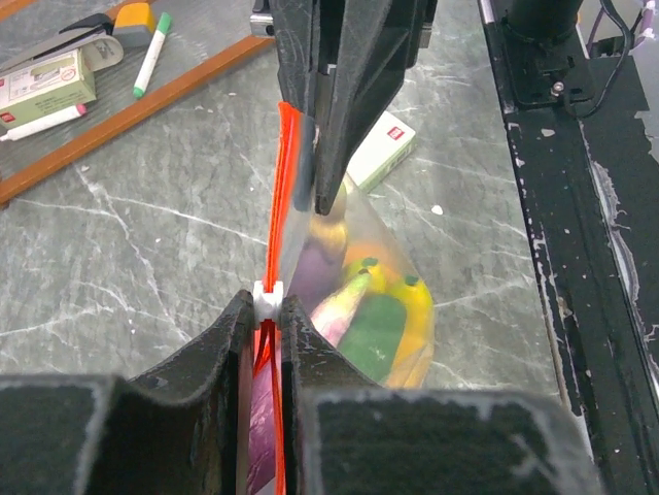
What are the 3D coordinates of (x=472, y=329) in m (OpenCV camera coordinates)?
(0.117, 0.068, 0.377)

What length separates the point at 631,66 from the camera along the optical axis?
17.72 inches

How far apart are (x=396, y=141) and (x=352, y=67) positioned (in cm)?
27.2

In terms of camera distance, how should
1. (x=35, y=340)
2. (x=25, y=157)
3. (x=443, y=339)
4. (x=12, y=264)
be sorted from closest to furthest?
(x=443, y=339) → (x=35, y=340) → (x=12, y=264) → (x=25, y=157)

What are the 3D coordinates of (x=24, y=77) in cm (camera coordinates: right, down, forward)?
(-34.5, -19.2, 47.1)

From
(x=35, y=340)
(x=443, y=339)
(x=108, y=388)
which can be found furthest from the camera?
(x=35, y=340)

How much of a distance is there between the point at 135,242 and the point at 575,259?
40.7 cm

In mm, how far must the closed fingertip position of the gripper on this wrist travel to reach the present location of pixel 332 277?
80

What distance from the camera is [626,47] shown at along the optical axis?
1.489 ft

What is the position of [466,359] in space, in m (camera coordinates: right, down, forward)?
(0.110, 0.090, 0.369)

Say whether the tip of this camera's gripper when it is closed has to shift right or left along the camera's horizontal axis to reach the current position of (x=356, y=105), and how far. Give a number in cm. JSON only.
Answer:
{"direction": "right", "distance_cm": 2.9}

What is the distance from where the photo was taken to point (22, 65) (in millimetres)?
488

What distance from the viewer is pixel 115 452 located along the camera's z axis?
0.031m

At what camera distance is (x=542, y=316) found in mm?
376

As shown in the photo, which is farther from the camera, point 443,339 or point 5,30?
point 5,30

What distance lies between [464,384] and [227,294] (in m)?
0.218

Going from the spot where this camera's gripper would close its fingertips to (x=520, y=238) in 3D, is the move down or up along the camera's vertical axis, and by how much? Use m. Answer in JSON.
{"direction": "up", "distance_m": 0.026}

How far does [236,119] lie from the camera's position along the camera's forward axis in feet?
1.589

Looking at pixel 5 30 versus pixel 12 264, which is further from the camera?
pixel 5 30

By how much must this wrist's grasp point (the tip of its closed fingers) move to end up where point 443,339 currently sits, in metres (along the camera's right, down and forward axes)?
(0.113, 0.058, 0.228)

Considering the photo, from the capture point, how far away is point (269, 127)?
47.6cm

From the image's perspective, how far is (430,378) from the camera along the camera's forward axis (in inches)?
14.36

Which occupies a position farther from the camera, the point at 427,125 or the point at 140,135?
the point at 140,135

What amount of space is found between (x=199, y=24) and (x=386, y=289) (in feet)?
1.518

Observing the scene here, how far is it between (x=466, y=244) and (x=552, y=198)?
87mm

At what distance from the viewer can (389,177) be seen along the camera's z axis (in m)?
0.437

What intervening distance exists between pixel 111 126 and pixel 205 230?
0.558 ft
